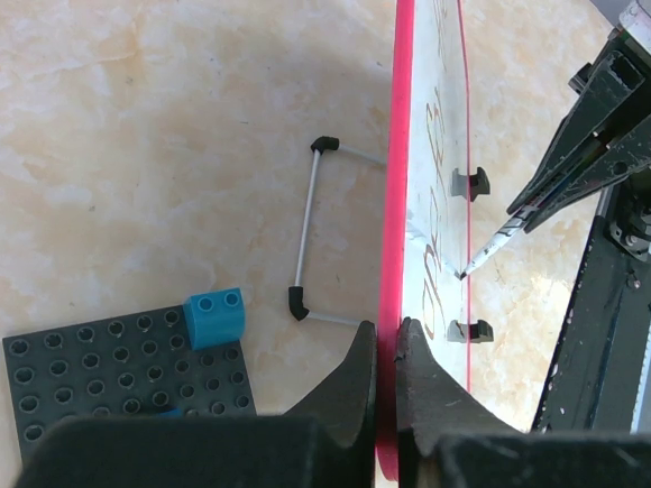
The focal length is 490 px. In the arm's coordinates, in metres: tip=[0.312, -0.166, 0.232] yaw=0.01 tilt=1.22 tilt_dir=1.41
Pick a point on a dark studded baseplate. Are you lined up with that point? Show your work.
Dark studded baseplate: at (116, 365)
Where the gripper would land if lowered vertically: (254, 382)
Error right in the image: about -0.084 m
Error up in the image: about 0.006 m
Image right, in the arm's axes = (cos(yaw), sin(yaw)) = (cos(0.01), sin(0.01)) = (1.000, 0.010)
Image up, in the arm's axes = (-sin(yaw), cos(yaw)) = (-0.010, 1.000)
Move = error right * image right + error up * image up = -0.084 * (1.000, 0.010) + 0.006 * (-0.010, 1.000) = (-0.084, 0.005) m
Goal = tip + move = (0.312, -0.166) + (-0.084, 0.005) = (0.228, -0.161) m
Distance to move = sqrt((-0.084)^2 + 0.005^2) = 0.084 m
Lined up (within 0.02 m)? 0.084 >= 0.02, so no
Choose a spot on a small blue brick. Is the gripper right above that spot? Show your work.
Small blue brick: at (216, 307)
Where the gripper would land if lowered vertically: (254, 382)
Error right in the image: about -0.034 m
Error up in the image: about 0.041 m
Image right, in the arm's axes = (cos(yaw), sin(yaw)) = (cos(0.01), sin(0.01)) = (1.000, 0.010)
Image up, in the arm's axes = (-sin(yaw), cos(yaw)) = (-0.010, 1.000)
Move = error right * image right + error up * image up = -0.034 * (1.000, 0.010) + 0.041 * (-0.010, 1.000) = (-0.034, 0.041) m
Goal = tip + move = (0.312, -0.166) + (-0.034, 0.041) = (0.278, -0.125) m
Distance to move = sqrt((-0.034)^2 + 0.041^2) = 0.053 m
Lined up (within 0.02 m)? 0.053 >= 0.02, so no
